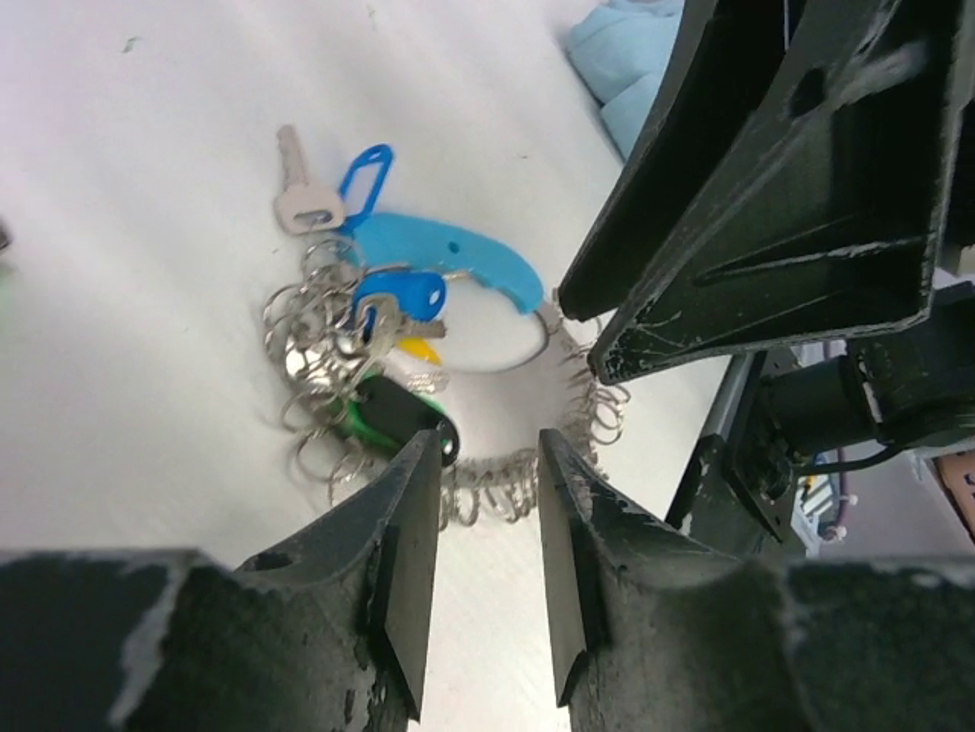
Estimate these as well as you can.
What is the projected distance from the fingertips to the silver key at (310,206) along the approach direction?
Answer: 12.1 cm
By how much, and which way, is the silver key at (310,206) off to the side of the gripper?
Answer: Left 7.2 cm
